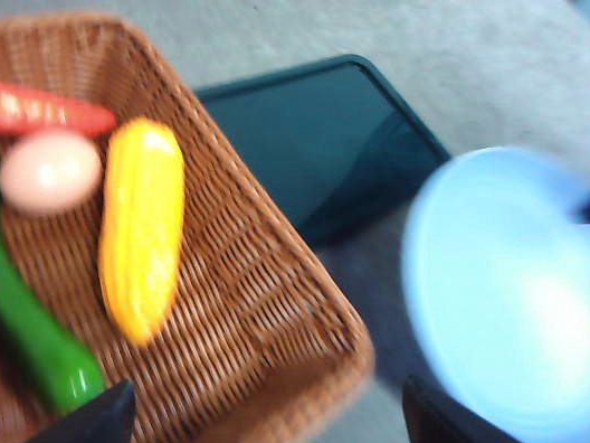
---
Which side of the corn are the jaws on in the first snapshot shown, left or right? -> right
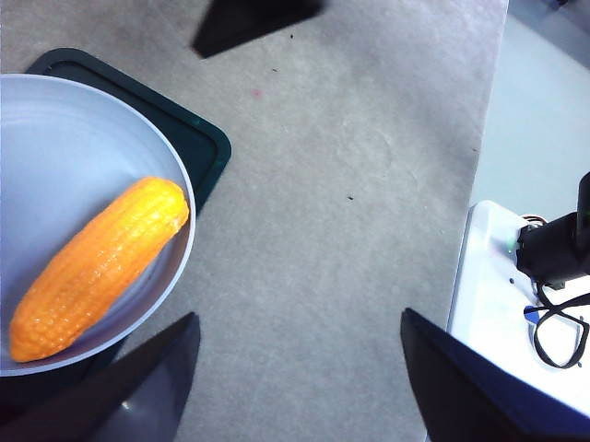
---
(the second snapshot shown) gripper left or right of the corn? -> right
